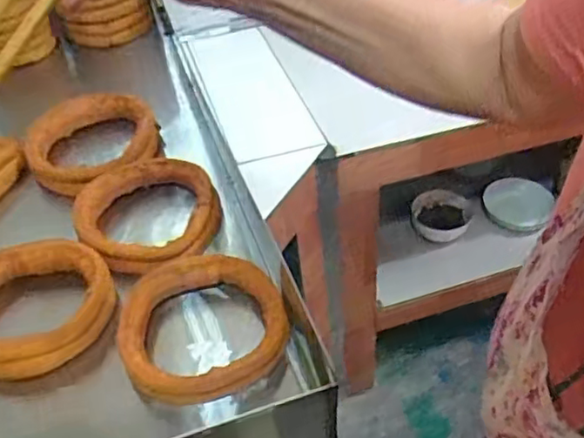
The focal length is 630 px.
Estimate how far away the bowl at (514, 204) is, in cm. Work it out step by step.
Edges: (482, 202), (555, 202)
Real size ≈ 17.7 cm
Size in the image = 555 - 482 = 73 px
Distance from the camera = focal length * real size / size in the image = 630 * 17.7 / 73 = 152.8 cm
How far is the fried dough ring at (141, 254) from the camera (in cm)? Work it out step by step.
Edges: (72, 215), (221, 215)
Real size ≈ 17.4 cm
Size in the image = 221 - 72 = 149 px
Distance from the camera = focal length * real size / size in the image = 630 * 17.4 / 149 = 73.6 cm
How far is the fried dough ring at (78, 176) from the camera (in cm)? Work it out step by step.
Edges: (29, 170), (151, 109)
Real size ≈ 18.5 cm
Size in the image = sqrt((151 - 29)^2 + (170 - 109)^2) = 136 px
Distance from the camera = focal length * real size / size in the image = 630 * 18.5 / 136 = 85.7 cm
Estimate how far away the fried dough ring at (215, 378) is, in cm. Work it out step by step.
Edges: (117, 329), (289, 329)
Real size ≈ 17.3 cm
Size in the image = 289 - 117 = 172 px
Distance from the camera = focal length * real size / size in the image = 630 * 17.3 / 172 = 63.4 cm
